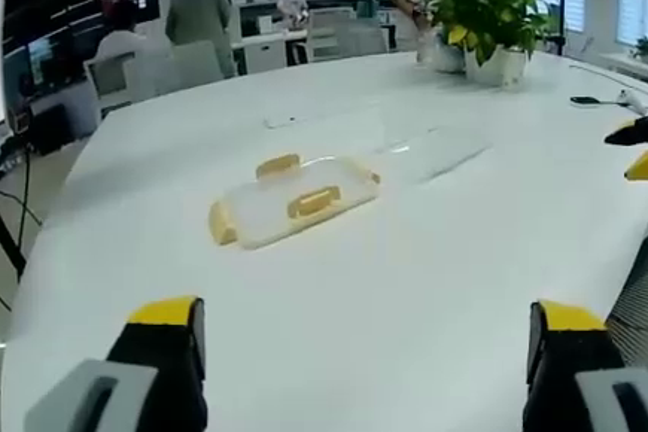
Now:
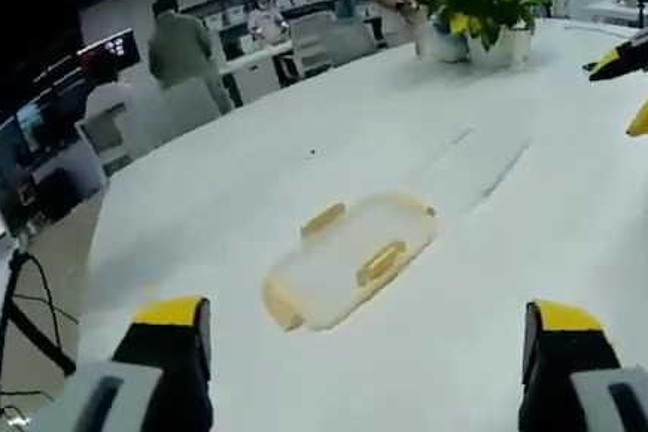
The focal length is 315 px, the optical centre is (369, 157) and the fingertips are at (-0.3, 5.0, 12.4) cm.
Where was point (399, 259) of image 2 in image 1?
[335, 206]
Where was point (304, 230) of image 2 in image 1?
[260, 169]
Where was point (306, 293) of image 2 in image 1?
[246, 218]
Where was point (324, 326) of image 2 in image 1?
[253, 246]
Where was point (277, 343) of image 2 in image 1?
[210, 253]
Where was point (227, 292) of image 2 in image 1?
[178, 210]
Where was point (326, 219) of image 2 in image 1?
[282, 165]
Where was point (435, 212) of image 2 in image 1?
[380, 179]
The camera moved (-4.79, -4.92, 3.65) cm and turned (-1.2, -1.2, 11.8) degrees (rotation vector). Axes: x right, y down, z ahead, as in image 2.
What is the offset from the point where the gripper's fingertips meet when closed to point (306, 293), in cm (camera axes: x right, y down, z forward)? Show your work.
Same point in image 1: (246, 218)
Lens distortion: too large to triangulate
Depth by eye ≈ 29.3 cm
Right of the camera ≈ -6.3 cm
Down from the camera ≈ 13.7 cm
Offset = (right, down, depth) - fingertips = (-6.3, 13.7, 29.3) - (-0.3, 5.0, 12.4) = (-6.0, 8.7, 16.9) cm
Is that point where the fingertips would close? no
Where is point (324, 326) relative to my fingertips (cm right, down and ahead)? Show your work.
Same point in image 1: (253, 246)
Lens distortion: too large to triangulate
Depth by eye ≈ 25.3 cm
Right of the camera ≈ -4.1 cm
Down from the camera ≈ 15.3 cm
Offset = (right, down, depth) - fingertips = (-4.1, 15.3, 25.3) - (-0.3, 5.0, 12.4) = (-3.8, 10.3, 12.9) cm
Is that point where the fingertips would close? no
